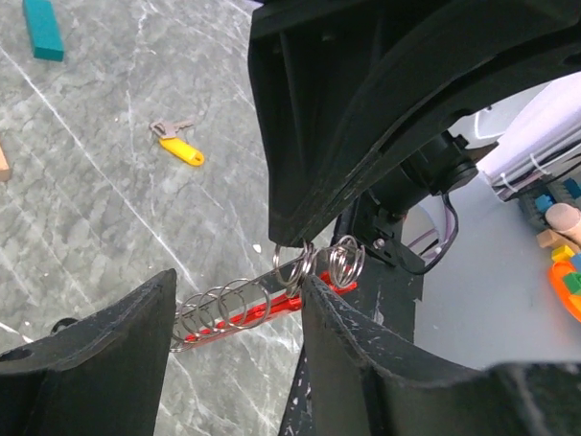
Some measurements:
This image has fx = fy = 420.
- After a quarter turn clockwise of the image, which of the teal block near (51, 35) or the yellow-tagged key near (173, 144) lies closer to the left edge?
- the yellow-tagged key
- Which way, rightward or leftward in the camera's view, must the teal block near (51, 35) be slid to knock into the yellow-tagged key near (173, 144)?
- rightward
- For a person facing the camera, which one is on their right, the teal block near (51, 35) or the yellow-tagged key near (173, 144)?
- the teal block
